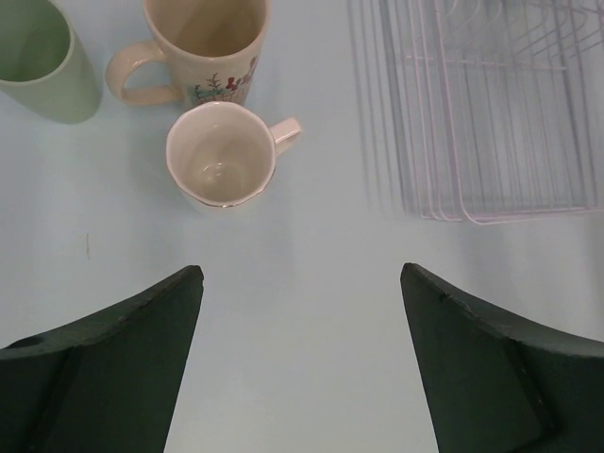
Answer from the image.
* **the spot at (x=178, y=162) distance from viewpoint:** 29.4 cm.
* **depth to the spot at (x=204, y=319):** 37.3 cm.
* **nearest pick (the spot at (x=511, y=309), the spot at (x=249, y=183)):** The spot at (x=249, y=183).
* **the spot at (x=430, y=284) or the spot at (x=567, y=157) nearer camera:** The spot at (x=430, y=284).
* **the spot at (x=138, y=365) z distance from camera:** 9.3 cm.
